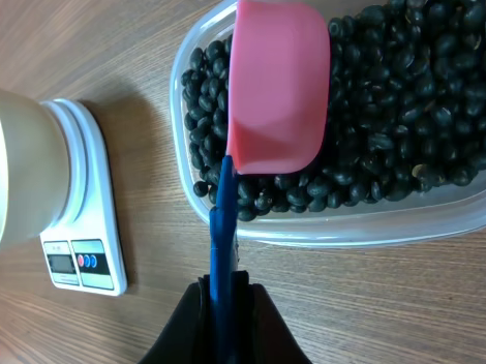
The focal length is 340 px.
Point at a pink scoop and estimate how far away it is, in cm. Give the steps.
Position in the image: (279, 54)
Edge pixels: (228, 86), (327, 90)
Size in pixels = √((327 − 228)² + (90 − 86)²) = 99 px
Real size ≈ 3.6 cm
Depth = focal length × real size / size in pixels = 340 × 3.6 / 99 = 12.4 cm
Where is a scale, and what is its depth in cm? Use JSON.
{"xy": [80, 239], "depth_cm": 36.2}
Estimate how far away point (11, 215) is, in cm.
27.9
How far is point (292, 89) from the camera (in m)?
0.121
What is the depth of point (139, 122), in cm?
32.3
